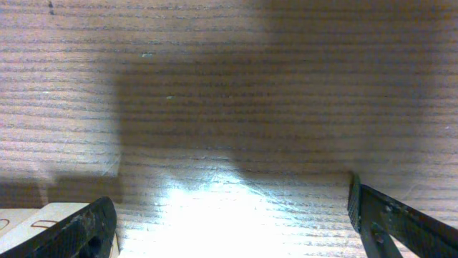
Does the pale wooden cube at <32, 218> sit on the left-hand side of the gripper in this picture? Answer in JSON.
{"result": true}
